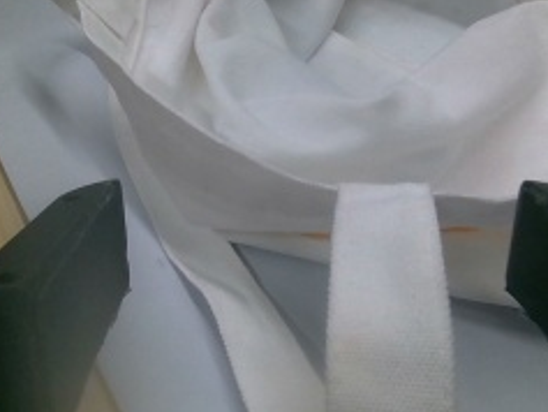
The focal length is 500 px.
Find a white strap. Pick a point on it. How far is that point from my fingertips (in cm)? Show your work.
Where the fingertips would meet: pixel (312, 204), depth ≈ 11.2 cm
White strap: pixel (389, 332), depth ≈ 9.5 cm
Forward = object depth - fingertip depth = 9.5 - 11.2 = -1.7 cm
Right of the fingertips ≈ 1.3 cm
Down from the fingertips ≈ 2.3 cm
Distance = √(forward² + right² + down²) = √((-1.7)² + 1.3² + 2.3²) = 3.1 cm
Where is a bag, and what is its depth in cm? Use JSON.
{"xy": [382, 56], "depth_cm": 25.8}
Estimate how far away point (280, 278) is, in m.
0.19
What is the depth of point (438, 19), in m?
0.28
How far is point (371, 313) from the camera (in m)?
0.10
